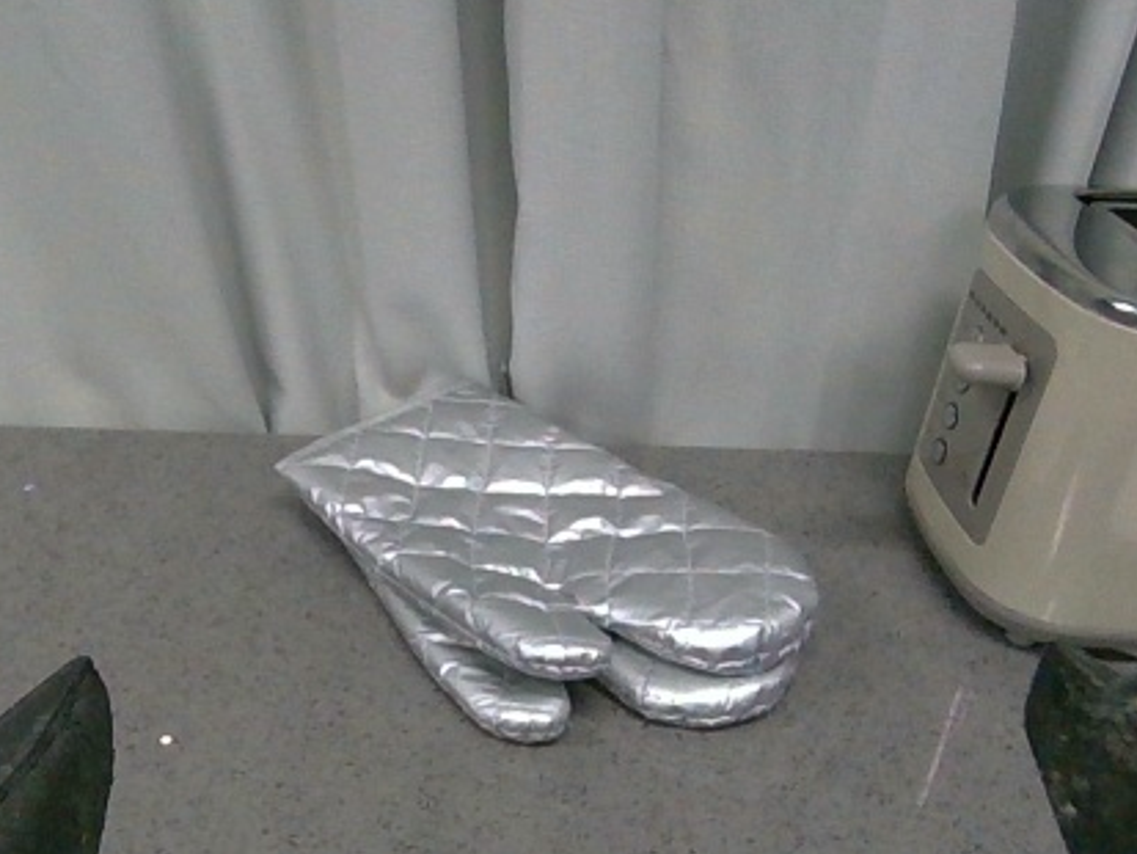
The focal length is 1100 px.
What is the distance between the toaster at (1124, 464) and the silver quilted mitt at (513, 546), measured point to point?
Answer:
0.275 m
